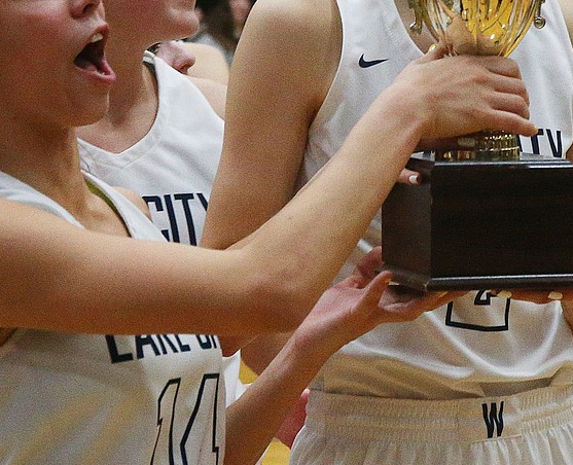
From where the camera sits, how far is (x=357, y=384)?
203cm

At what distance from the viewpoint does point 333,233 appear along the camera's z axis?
171cm

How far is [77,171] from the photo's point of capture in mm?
1873

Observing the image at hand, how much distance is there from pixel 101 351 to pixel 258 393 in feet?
0.88

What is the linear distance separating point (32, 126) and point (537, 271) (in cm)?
58

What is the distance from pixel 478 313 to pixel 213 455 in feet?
1.25

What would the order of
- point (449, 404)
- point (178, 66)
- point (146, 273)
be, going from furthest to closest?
point (178, 66) > point (449, 404) > point (146, 273)

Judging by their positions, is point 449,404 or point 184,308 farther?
point 449,404

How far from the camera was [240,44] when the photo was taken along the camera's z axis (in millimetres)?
2058

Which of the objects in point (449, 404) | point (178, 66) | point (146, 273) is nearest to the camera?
point (146, 273)

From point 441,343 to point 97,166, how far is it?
610 mm

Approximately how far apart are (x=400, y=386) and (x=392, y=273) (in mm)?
226

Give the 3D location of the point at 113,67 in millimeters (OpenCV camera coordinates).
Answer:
(-250, -239, 2400)

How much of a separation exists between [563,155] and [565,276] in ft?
0.81

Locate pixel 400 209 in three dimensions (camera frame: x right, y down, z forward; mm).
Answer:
(131, -27, 1914)

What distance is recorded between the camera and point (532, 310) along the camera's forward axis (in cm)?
205

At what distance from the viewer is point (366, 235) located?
6.76 ft

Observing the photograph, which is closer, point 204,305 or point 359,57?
point 204,305

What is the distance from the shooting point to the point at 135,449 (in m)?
1.74

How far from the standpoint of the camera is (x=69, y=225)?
170cm

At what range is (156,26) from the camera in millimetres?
2381

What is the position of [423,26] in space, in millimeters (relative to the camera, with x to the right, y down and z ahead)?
(167, -252, 2021)

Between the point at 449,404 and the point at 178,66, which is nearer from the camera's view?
the point at 449,404
